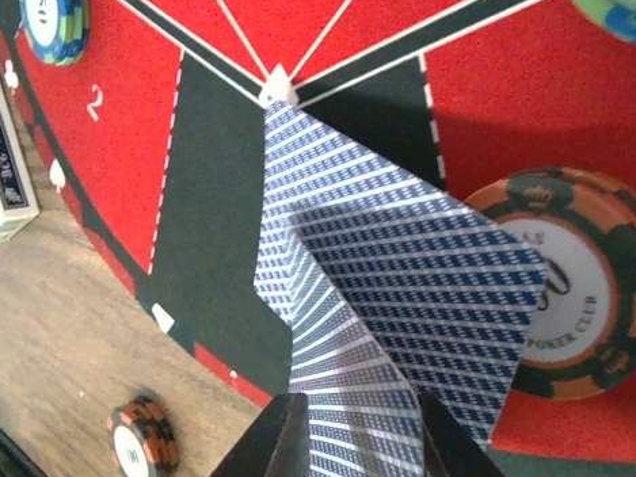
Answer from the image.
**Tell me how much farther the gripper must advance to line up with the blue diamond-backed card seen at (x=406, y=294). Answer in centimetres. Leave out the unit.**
2.0

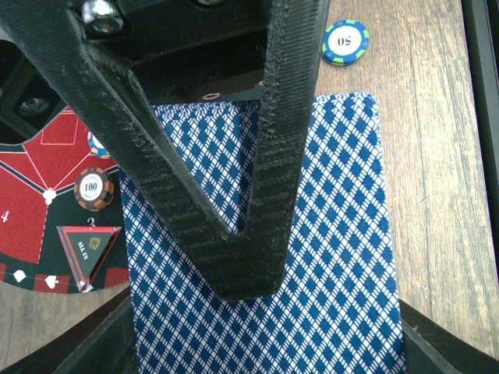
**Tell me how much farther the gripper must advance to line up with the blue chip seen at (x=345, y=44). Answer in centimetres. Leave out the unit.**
21.7

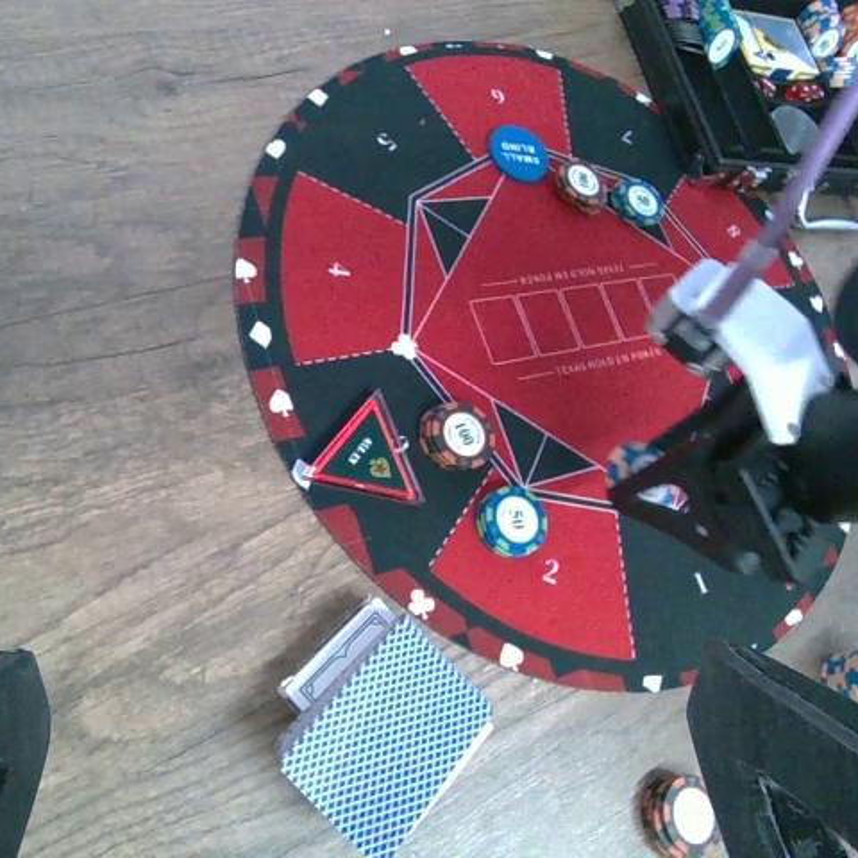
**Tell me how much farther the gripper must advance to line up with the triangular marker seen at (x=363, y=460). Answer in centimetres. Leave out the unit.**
27.5

